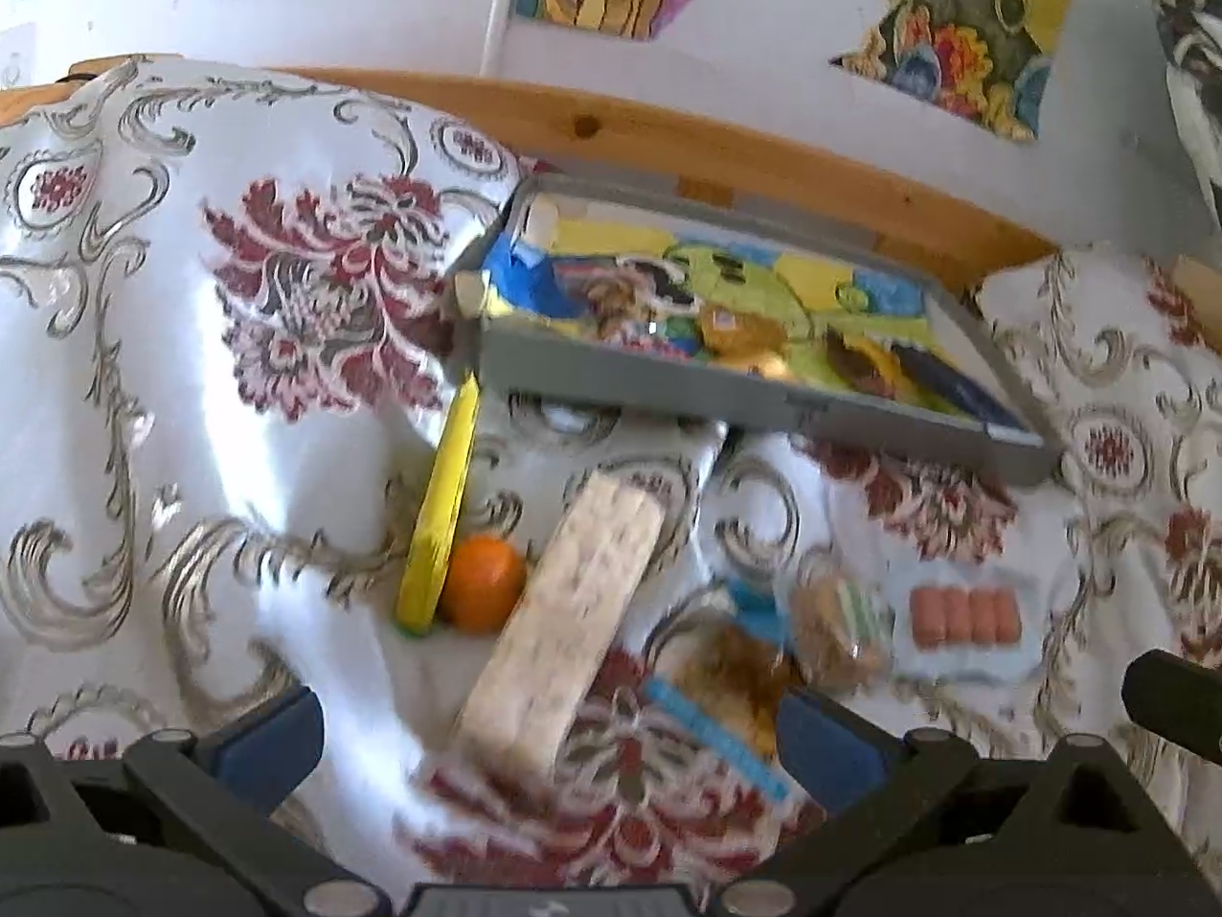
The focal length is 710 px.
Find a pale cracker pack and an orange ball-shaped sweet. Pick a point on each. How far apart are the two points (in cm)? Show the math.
Pale cracker pack: at (575, 604), depth ≈ 25.4 cm
Orange ball-shaped sweet: at (484, 582), depth ≈ 26.6 cm
Offset in the image plane ≈ 3.5 cm
Depth offset = 26.6 − 25.4 = 1.2 cm
Total distance = √(offset in the image plane² + depth offset²) = √(3.5² + 1.2²) = 3.7 cm
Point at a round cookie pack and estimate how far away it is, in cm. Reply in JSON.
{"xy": [838, 628], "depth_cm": 27.2}
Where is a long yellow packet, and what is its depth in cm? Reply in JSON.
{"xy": [441, 517], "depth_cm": 24.7}
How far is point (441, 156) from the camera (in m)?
0.414
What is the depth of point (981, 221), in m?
0.517
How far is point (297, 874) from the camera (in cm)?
6.3
